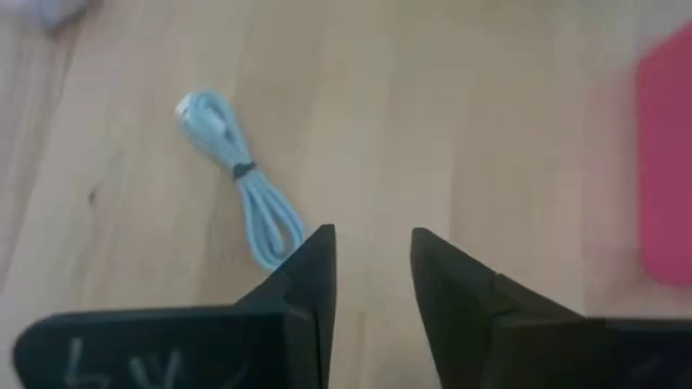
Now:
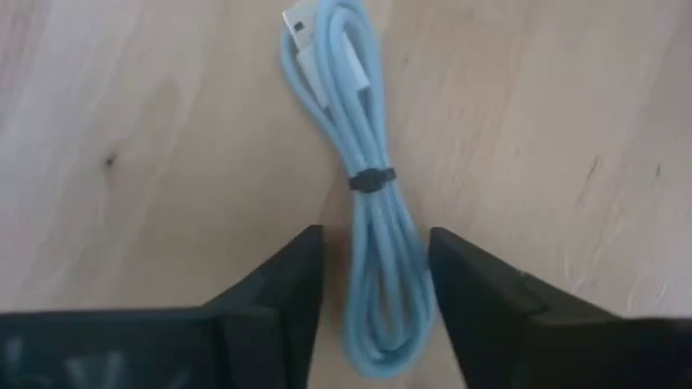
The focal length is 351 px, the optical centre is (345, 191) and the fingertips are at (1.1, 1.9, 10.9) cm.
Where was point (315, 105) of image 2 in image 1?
[205, 145]
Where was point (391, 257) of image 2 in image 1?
[266, 208]
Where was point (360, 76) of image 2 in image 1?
[224, 126]
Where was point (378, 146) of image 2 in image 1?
[241, 154]
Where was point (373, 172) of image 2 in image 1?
[242, 166]
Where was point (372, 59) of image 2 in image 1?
[228, 116]
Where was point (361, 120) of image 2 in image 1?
[227, 145]
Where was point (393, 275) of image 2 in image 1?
[266, 217]
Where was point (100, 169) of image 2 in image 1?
[88, 199]
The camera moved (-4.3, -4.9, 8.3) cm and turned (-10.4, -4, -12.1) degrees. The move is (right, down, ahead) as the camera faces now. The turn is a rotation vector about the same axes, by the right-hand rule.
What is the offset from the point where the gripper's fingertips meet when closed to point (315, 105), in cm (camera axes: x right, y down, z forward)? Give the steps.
Same point in image 1: (205, 145)
Lens distortion: small
Corrected for the turn = (205, 145) rotated by (10.4, 4, 12.1) degrees = (246, 53)
Parallax in x = 246 - 315 = -69 px
Pixels from centre = 246 - 345 = -99 px
Depth = (focal length * move right - pixels from centre * move ahead) / parallax = (351 * (-4.3) - (-99) * 8.3) / (-69) = (-1509.3 - (-821.7)) / (-69) = -687.6 / (-69) = 10.0 cm
Right of the camera = (x - centre x) * depth / focal length = (315 - 345) * 10.0 / 351 = -0.9 cm
Down from the camera = (y - centre y) * depth / focal length = (105 - 191) * 10.0 / 351 = -2.5 cm
From the fingertips = (right, down, depth) - fingertips = (-0.9, -2.5, 10.0) - (1.1, 1.9, 10.9) = (-2.0, -4.4, -0.9) cm
Between the fingers? no
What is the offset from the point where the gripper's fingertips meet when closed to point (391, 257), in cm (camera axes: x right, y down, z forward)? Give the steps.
Same point in image 1: (266, 208)
Lens distortion: small
Corrected for the turn = (266, 208) rotated by (10.4, 4, 12.1) degrees = (295, 130)
Parallax in y = 130 - 257 = -127 px
Pixels from centre = 130 - 191 = -61 px
Depth = (focal length * move down - pixels from centre * move ahead) / parallax = (351 * (-4.9) - (-61) * 8.3) / (-127) = (-1719.9 - (-506.3)) / (-127) = -1213.6 / (-127) = 9.6 cm
Right of the camera = (x - centre x) * depth / focal length = (391 - 345) * 9.6 / 351 = 1.3 cm
Down from the camera = (y - centre y) * depth / focal length = (257 - 191) * 9.6 / 351 = 1.8 cm
From the fingertips = (right, down, depth) - fingertips = (1.3, 1.8, 9.6) - (1.1, 1.9, 10.9) = (0.2, -0.1, -1.3) cm
Between the fingers? yes
